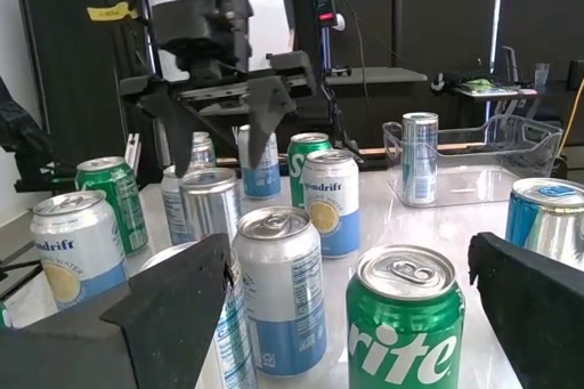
Q1. If the silver can seen at (551,202) gets picked up only if it is not farther from the camera than the blue-and-white can seen at (330,176), does the silver can seen at (551,202) get picked up?
A1. yes

Q2. Looking from the camera, where would a wedge on the blue-and-white can seen at (330,176) stop it from drifting sideways into the silver can seen at (551,202), left or right?
A2. right

Q3. Considering only the green can seen at (404,292) and the blue-and-white can seen at (330,176), is the green can seen at (404,292) in the background or the foreground?
A3. the foreground

Q4. If this camera image were flipped horizontally once, which side of the silver can seen at (551,202) would the green can seen at (404,292) be on: right or left?
A4. right

Q5. Sweeping a ruler's edge top-to-bottom across the picture, which object does it meet first, the silver can seen at (551,202) or the green can seen at (404,292)?
A5. the silver can

